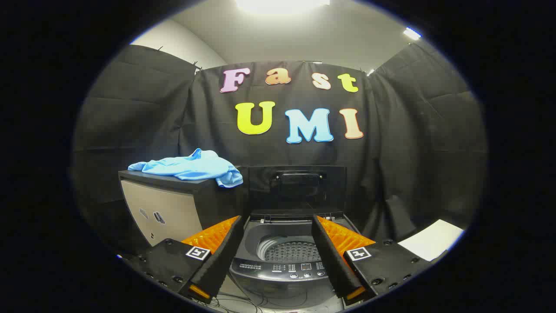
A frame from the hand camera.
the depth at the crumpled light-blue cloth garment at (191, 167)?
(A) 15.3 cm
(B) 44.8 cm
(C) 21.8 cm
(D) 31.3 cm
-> (D) 31.3 cm
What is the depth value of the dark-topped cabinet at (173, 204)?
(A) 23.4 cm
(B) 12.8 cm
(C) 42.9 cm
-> (A) 23.4 cm
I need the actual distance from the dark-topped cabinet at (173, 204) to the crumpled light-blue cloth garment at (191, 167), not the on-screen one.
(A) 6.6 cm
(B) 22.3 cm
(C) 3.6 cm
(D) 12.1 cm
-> (D) 12.1 cm
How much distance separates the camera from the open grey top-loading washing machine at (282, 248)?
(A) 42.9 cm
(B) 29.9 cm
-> (A) 42.9 cm
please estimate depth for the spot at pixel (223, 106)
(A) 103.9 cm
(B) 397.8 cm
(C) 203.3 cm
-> (A) 103.9 cm
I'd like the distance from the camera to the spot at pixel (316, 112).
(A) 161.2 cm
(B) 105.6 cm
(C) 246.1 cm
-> (B) 105.6 cm
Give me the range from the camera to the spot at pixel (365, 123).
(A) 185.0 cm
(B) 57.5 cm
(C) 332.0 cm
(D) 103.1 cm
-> (D) 103.1 cm
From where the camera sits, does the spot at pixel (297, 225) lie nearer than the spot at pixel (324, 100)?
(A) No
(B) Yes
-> (B) Yes
